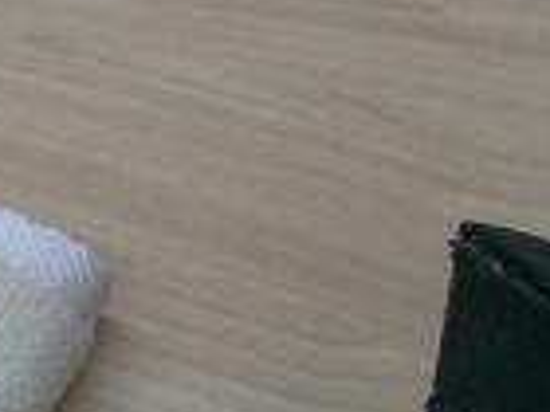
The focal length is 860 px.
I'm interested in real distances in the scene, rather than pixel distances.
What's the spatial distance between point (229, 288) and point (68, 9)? 14.8 centimeters
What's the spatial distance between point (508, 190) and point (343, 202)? 4.6 centimeters
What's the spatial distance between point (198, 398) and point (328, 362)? 3.4 centimeters
